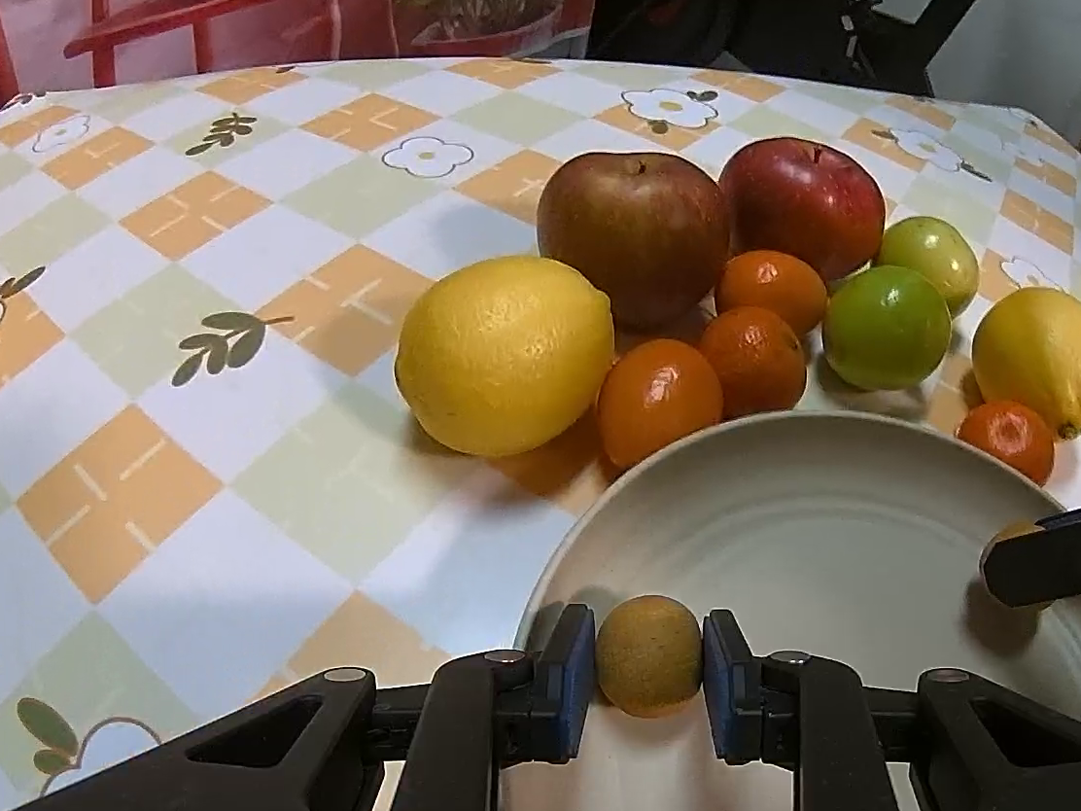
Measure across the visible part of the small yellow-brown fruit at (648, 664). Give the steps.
Physical size ≈ 2.6 cm
Edges: (648, 595), (648, 719)
Size in the image = 719 − 595 = 124 px
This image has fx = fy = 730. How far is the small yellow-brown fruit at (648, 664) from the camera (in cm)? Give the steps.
Depth = focal length × physical size ÷ size in the image = 730 × 2.6 ÷ 124 = 15.3 cm
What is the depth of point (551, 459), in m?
0.220
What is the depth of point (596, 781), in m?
0.151
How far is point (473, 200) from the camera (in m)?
0.300
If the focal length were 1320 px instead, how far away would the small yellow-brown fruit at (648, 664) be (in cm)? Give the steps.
Depth = focal length × physical size ÷ size in the image = 1320 × 2.6 ÷ 124 = 27.7 cm
